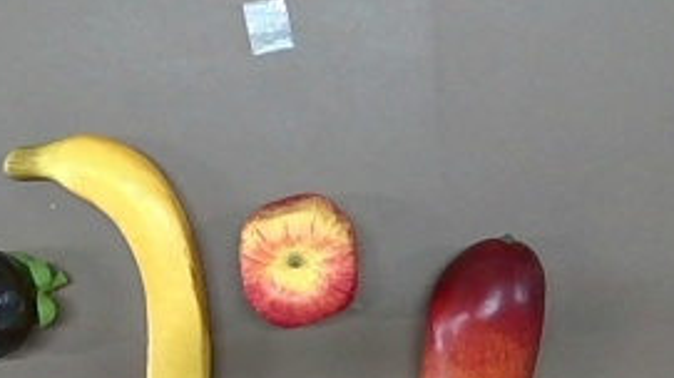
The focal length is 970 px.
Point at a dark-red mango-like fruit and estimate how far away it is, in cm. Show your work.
Position in the image: (486, 307)
Edge pixels: (427, 337), (538, 350)
Size in pixels = √((538 − 427)² + (350 − 337)²) = 112 px
Actual size ≈ 6.0 cm
Depth = focal length × actual size / size in pixels = 970 × 6.0 / 112 = 52.0 cm
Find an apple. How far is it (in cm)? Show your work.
Position in the image: (297, 239)
Edge pixels: (290, 197), (306, 325)
Size in pixels = √((306 − 290)² + (325 − 197)²) = 129 px
Actual size ≈ 6.8 cm
Depth = focal length × actual size / size in pixels = 970 × 6.8 / 129 = 51.1 cm
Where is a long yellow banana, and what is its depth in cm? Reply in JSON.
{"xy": [98, 170], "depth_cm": 52.6}
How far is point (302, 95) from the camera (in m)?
0.550
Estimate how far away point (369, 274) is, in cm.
56.2
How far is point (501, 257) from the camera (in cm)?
51.6
